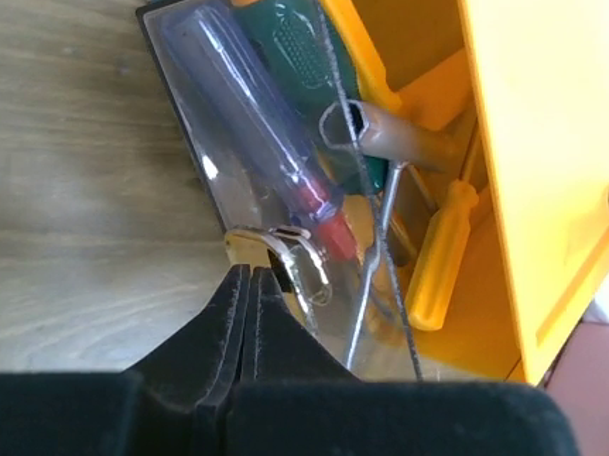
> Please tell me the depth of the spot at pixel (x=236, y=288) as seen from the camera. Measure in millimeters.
About 124 mm
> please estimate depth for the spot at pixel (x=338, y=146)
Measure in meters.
About 0.179 m
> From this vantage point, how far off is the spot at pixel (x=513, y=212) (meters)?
About 0.174 m
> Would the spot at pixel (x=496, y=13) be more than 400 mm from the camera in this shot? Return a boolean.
False
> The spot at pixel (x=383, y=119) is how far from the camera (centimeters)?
About 18.4 cm
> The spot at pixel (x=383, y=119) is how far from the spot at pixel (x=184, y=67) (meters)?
About 0.072 m
